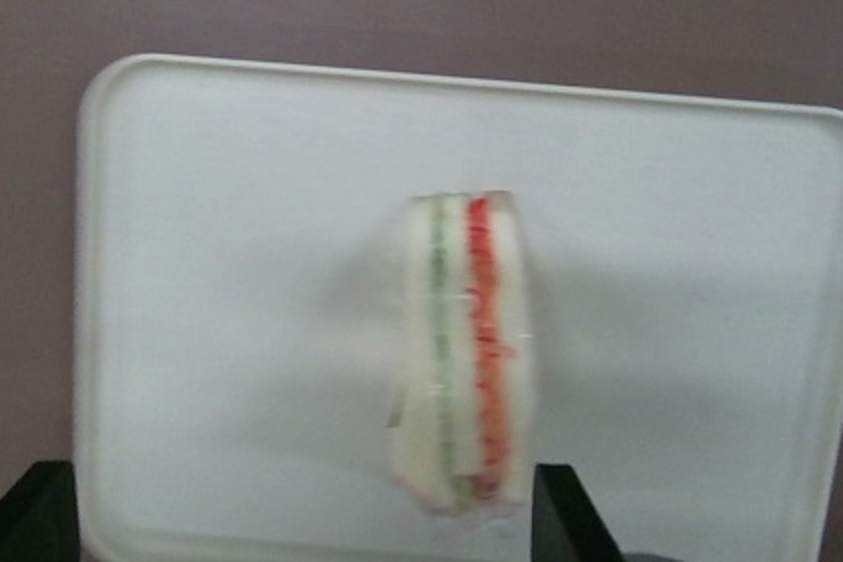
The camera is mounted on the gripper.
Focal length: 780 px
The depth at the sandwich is 32 cm.
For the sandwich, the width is 6 cm.
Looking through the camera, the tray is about 39 cm away.
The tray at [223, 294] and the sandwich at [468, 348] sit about 13 cm from each other.
